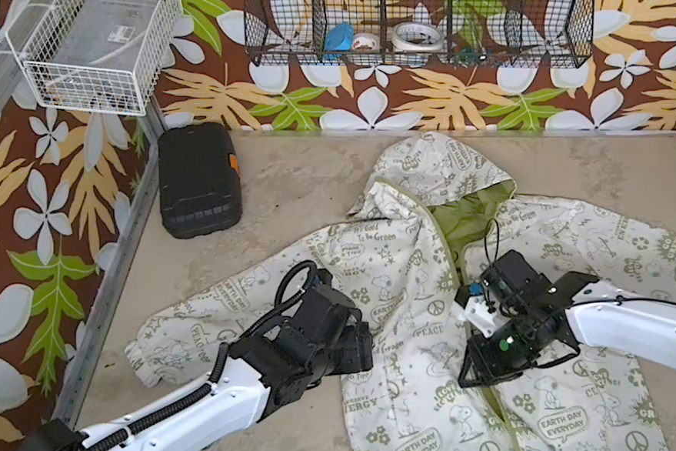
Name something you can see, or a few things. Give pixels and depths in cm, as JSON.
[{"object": "white wire basket", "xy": [96, 34], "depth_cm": 87.3}, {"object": "black wire basket", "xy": [428, 4], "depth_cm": 101.2}, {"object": "white tape roll", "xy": [407, 36], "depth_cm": 100.7}, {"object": "blue object in basket", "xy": [339, 38], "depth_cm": 95.2}, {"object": "black plastic case", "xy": [198, 164], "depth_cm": 110.6}]
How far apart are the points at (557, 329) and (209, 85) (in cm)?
86.2
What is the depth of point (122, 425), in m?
0.465
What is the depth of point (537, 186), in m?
1.156
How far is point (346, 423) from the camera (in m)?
0.838
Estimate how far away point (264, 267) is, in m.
0.996
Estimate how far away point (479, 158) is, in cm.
108.9
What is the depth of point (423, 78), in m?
1.163
